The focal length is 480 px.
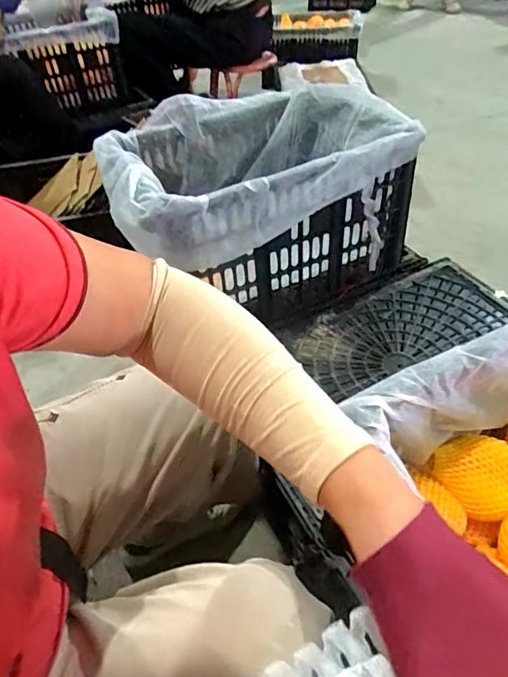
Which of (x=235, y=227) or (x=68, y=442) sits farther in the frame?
(x=235, y=227)

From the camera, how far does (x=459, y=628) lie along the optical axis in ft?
0.664

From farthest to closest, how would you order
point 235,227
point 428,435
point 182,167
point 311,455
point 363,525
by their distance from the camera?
1. point 182,167
2. point 235,227
3. point 428,435
4. point 311,455
5. point 363,525

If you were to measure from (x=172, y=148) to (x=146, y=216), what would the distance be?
34.1 centimetres

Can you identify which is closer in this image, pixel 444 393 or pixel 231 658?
pixel 231 658

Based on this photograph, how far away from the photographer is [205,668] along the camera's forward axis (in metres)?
0.331

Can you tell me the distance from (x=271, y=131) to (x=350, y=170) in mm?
363

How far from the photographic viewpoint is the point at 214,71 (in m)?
2.234

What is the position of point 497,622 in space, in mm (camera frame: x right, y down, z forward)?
(104, 121, 205)

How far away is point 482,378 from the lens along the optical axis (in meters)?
0.474

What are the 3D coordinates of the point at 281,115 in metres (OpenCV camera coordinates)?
(0.060, -0.496, 1.069)

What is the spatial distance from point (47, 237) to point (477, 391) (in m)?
0.419

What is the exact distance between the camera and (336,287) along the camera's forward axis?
0.993 meters

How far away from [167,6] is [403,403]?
241.2 cm

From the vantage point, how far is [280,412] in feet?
0.913

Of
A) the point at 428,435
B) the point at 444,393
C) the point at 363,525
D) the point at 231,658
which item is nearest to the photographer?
the point at 363,525

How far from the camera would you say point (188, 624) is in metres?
0.361

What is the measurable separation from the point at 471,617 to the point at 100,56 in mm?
2265

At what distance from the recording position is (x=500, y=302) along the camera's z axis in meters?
0.935

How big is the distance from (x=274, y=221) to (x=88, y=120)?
1.524 meters

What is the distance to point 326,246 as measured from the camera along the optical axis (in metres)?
0.922

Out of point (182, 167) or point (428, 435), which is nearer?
point (428, 435)

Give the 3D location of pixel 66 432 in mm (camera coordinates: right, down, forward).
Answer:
(-205, 103, 525)
